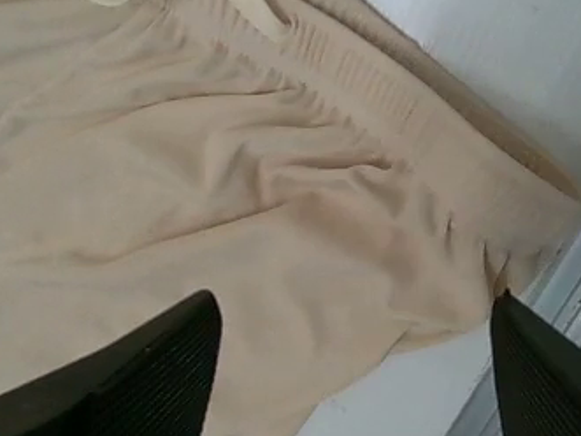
Q: If the waistband located at <504, 190> were pushed directly toward the centre of the photo, which way would it move in the image, left or right?
(A) left (B) right
A: (A) left
Q: To keep the waistband located at <504, 190> in view, which half of the photo should you cover, the left or right?
(A) right (B) left
A: (B) left
